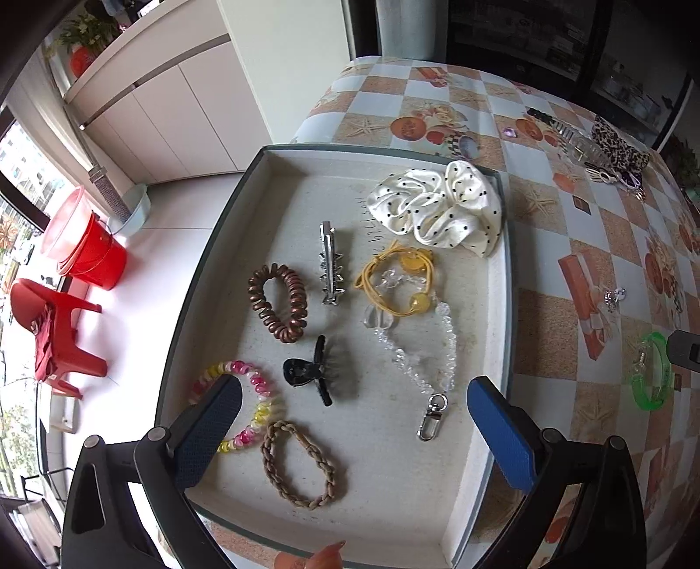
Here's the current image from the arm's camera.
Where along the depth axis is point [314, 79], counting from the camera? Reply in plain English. In camera coordinates, point [314, 79] has a depth of 44.8 centimeters.
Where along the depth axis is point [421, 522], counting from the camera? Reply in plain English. In camera coordinates, point [421, 522] has a depth of 13.1 centimeters.
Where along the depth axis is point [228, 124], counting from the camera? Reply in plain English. In camera coordinates, point [228, 124] has a depth of 72.2 centimeters.
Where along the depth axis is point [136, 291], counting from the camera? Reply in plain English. In camera coordinates, point [136, 291] has a depth of 93.2 centimeters.
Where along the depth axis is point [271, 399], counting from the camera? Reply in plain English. In camera coordinates, point [271, 399] has a depth of 16.4 centimeters.
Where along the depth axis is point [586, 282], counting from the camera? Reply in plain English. In camera coordinates, point [586, 282] has a depth of 17.6 centimeters.
